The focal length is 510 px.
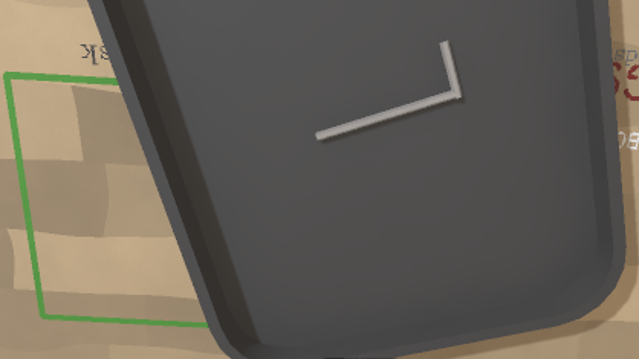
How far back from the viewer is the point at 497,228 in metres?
0.25

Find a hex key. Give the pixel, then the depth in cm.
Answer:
(405, 107), 23.6 cm

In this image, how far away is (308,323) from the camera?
0.913 feet

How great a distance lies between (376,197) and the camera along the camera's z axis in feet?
0.83

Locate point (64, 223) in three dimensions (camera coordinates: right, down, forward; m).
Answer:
(-0.132, 0.023, 0.274)

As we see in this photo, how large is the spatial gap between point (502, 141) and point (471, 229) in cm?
4.8

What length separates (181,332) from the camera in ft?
0.95

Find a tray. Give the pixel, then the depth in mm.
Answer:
[346, 46], 234 mm

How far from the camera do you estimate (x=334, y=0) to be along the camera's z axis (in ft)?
0.75

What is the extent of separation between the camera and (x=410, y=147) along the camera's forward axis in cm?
24.5

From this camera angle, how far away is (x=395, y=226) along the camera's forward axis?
10.16 inches

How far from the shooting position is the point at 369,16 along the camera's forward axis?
229mm

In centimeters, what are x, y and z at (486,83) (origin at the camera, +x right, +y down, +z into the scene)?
(7.9, -4.5, 23.4)
